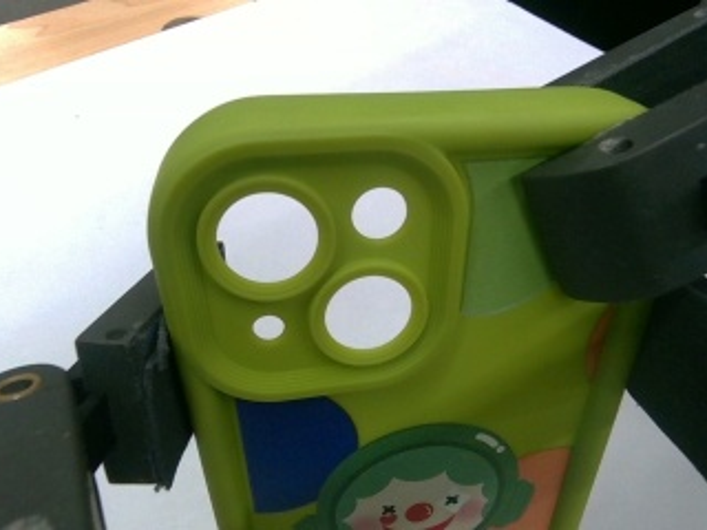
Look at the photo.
1. Give me the depth of the spot at pixel (699, 345).
A: 40 mm
B: 112 mm
C: 67 mm
D: 188 mm
C
2. how far is the spot at pixel (635, 438) from the spot at pixel (146, 38) in real life
A: 225 mm
B: 388 mm
C: 76 mm
D: 131 mm
B
3. how far away is the spot at pixel (281, 491) from the spot at pixel (447, 124)
A: 33 mm
B: 67 mm
B
4. What is the distance between the camera and the spot at pixel (281, 491)?
A: 84 mm
B: 272 mm
C: 152 mm
A
5. How far away from the viewer does the spot at pixel (91, 363) sit?
A: 68 mm
B: 108 mm
A
6. The spot at pixel (146, 38) — depth?
A: 343 mm
B: 629 mm
A
7. For the log: distance between the spot at pixel (129, 420) and the spot at pixel (699, 345)?
A: 41 mm
B: 82 mm
B
